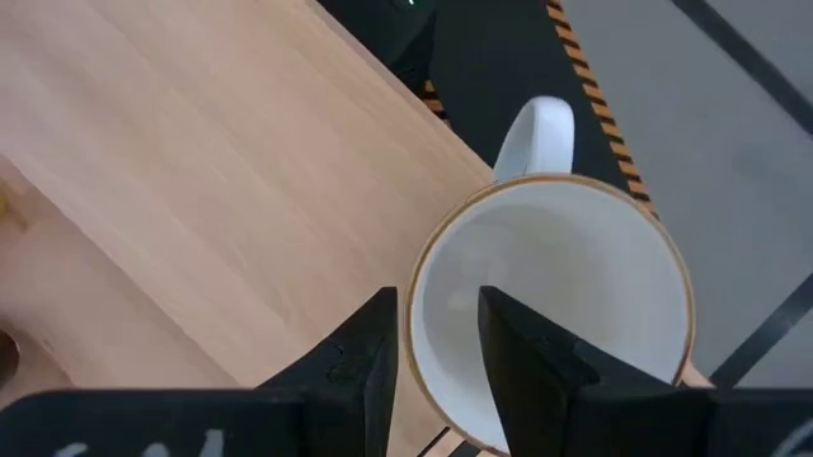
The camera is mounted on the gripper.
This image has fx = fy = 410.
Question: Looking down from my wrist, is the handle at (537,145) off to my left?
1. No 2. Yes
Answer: 1. No

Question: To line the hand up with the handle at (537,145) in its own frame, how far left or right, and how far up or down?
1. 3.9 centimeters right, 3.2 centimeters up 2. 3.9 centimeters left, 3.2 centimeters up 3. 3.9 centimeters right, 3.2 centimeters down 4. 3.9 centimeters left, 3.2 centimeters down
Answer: 1. 3.9 centimeters right, 3.2 centimeters up

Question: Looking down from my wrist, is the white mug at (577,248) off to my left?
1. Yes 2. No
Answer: 2. No

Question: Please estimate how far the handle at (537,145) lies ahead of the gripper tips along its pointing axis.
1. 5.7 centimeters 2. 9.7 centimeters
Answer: 1. 5.7 centimeters

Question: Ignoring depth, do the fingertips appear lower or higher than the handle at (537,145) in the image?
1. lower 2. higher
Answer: 1. lower

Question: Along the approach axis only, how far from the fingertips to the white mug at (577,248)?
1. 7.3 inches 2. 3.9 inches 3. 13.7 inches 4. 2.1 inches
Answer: 4. 2.1 inches

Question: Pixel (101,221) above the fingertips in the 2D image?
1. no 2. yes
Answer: 2. yes

